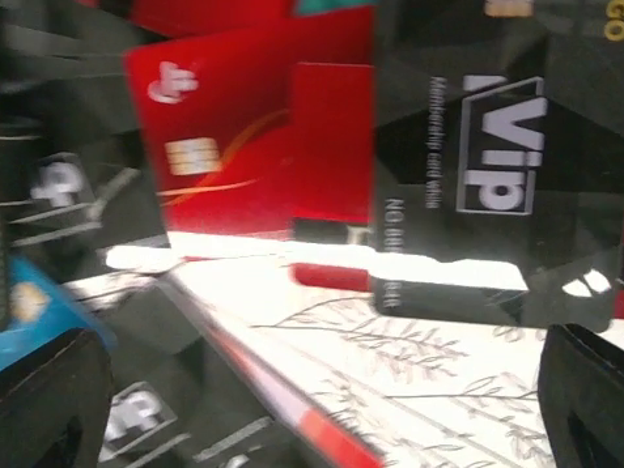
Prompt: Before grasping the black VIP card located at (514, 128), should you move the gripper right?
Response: Yes.

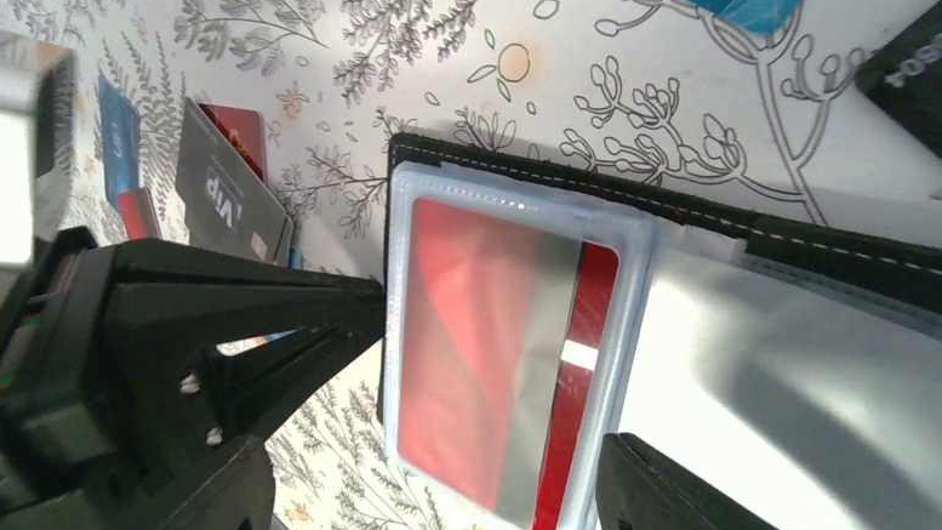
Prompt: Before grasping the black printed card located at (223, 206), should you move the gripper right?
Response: No.

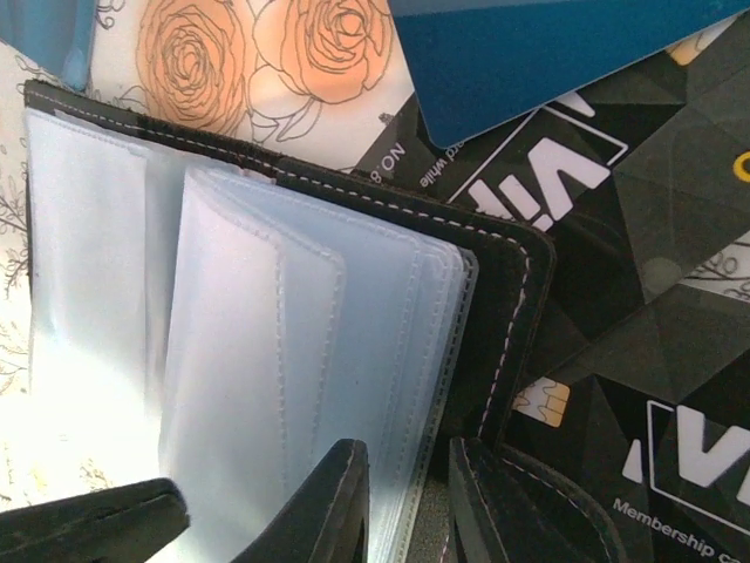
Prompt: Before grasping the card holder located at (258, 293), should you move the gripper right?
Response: No.

